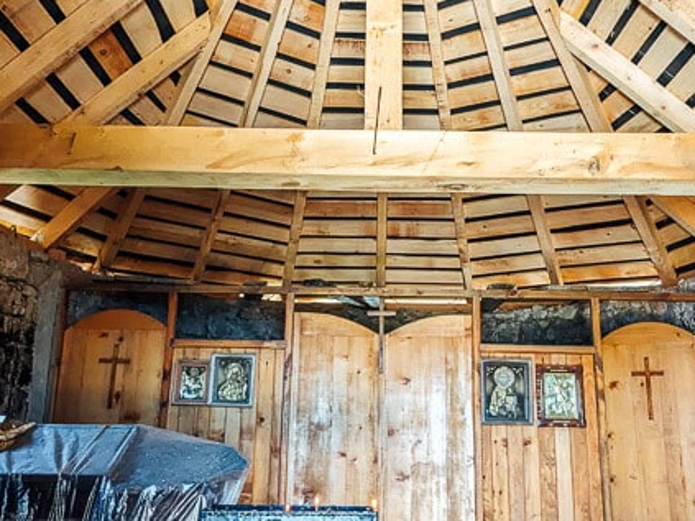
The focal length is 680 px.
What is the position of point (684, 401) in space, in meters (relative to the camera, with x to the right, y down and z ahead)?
(2.32, 0.98, 4.59)

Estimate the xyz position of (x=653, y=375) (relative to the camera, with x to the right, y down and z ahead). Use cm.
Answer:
(215, 81, 468)

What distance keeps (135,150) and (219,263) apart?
7.40ft

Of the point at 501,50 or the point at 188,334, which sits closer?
the point at 501,50

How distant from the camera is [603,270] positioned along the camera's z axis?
4.90 m

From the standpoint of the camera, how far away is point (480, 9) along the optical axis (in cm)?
351

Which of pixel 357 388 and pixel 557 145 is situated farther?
pixel 357 388

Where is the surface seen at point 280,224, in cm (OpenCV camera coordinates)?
(-47, -25, 487)

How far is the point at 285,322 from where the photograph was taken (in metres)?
4.93

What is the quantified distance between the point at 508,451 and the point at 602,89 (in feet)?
8.04

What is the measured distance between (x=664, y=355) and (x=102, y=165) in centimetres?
388

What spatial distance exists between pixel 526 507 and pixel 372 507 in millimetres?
2467

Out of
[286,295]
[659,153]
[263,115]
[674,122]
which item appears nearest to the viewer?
[659,153]

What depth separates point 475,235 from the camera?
4.81 metres

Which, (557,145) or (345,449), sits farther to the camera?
(345,449)

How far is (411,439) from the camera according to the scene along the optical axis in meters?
4.72

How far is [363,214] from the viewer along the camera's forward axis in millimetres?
4859

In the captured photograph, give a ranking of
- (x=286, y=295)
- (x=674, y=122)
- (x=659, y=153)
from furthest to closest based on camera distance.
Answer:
(x=286, y=295)
(x=674, y=122)
(x=659, y=153)

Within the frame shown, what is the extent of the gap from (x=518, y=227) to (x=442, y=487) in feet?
6.14

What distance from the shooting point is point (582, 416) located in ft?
15.3

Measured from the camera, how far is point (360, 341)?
16.1ft

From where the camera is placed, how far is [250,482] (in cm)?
464

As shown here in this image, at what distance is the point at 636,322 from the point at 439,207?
1.63m
